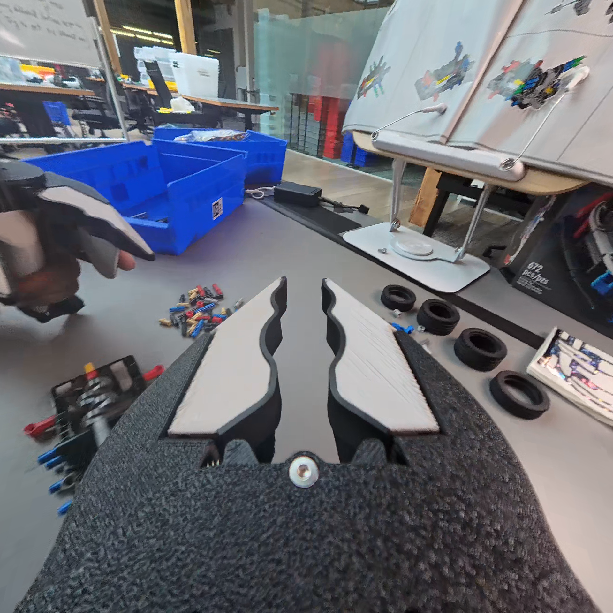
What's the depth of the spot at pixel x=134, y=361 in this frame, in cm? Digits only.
22.3

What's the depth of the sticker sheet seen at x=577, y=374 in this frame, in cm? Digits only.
25.9

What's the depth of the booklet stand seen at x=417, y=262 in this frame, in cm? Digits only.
43.1

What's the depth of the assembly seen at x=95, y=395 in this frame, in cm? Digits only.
17.7

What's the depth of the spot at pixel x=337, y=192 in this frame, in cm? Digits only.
321.1

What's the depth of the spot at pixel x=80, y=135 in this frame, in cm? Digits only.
321.2

